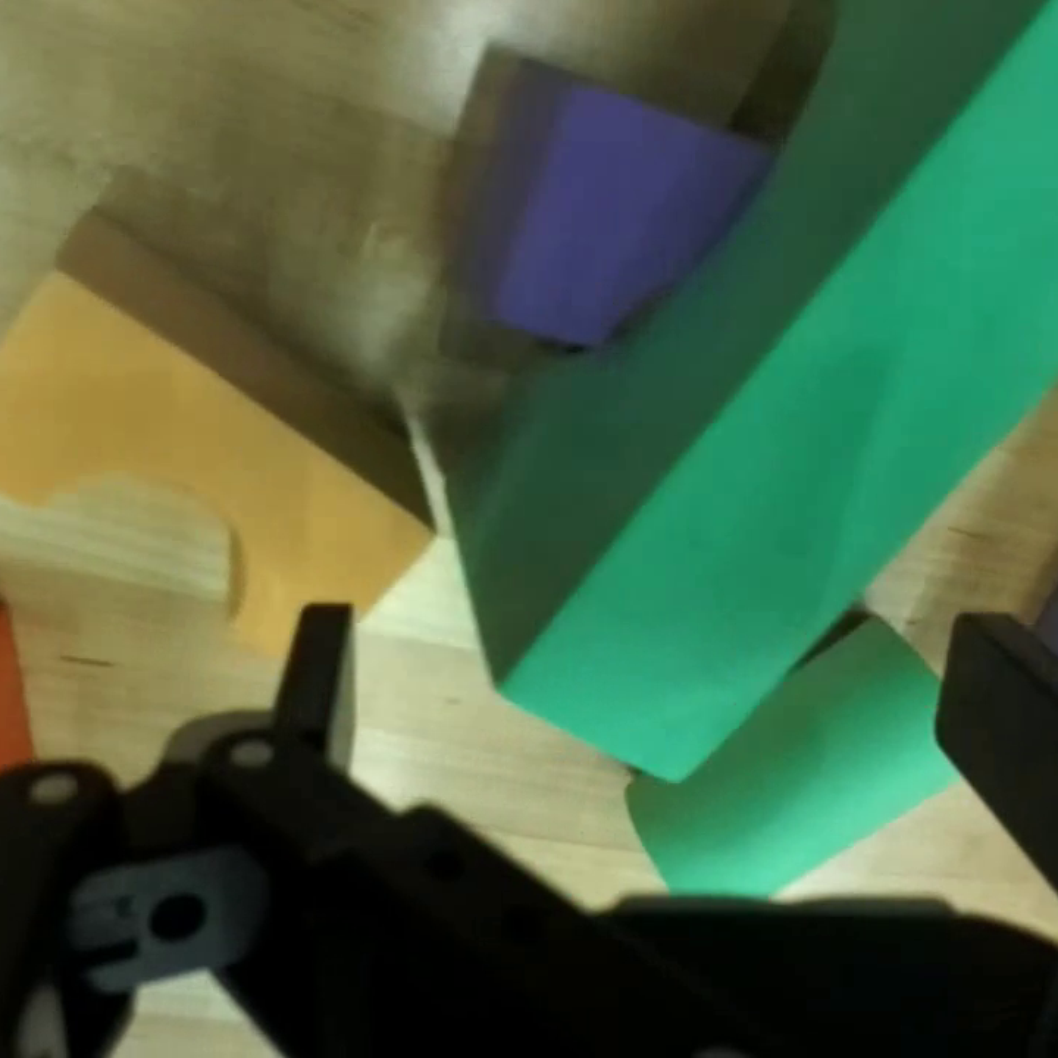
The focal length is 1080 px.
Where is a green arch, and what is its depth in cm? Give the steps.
Position in the image: (880, 384)
Endpoints: (768, 180), (1023, 418)
Apparent size = √((1023 − 768)² + (418 − 180)²) = 349 px
Actual size ≈ 4.7 cm
Depth = focal length × actual size / apparent size = 1080 × 4.7 / 349 = 14.5 cm
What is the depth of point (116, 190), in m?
0.186
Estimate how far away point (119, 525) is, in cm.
21.7
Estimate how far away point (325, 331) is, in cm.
20.4
